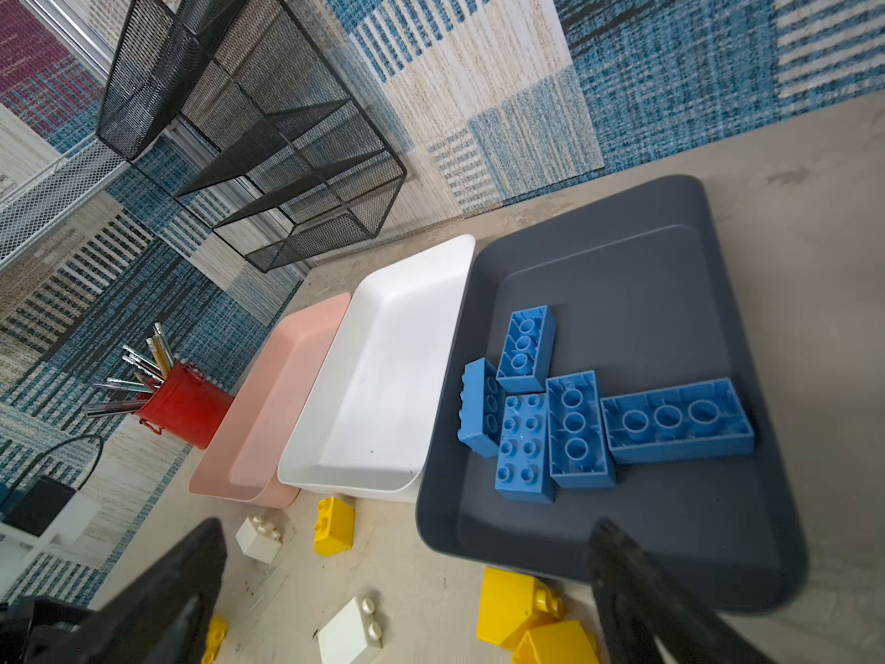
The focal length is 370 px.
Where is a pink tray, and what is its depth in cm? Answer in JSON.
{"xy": [234, 473], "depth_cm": 49.9}
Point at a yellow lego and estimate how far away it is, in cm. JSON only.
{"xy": [522, 605], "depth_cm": 18.9}
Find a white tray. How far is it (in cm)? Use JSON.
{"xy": [356, 450], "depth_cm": 37.6}
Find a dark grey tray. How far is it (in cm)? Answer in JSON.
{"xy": [621, 264], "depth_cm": 31.2}
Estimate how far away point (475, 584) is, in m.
0.238
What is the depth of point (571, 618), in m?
0.200
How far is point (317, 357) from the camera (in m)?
0.549
